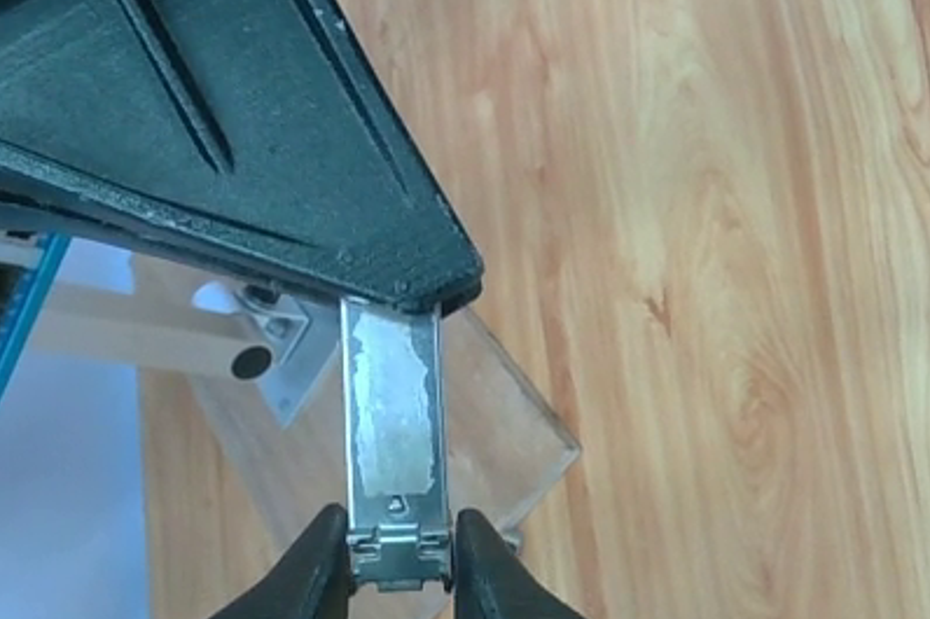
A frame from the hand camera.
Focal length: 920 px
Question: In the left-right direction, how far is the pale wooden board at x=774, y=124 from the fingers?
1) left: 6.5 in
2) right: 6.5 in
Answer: 2

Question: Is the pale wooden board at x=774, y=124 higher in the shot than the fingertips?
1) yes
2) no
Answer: 1

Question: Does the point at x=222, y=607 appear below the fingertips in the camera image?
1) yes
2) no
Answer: 1

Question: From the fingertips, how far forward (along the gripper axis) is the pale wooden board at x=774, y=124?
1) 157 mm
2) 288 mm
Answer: 2

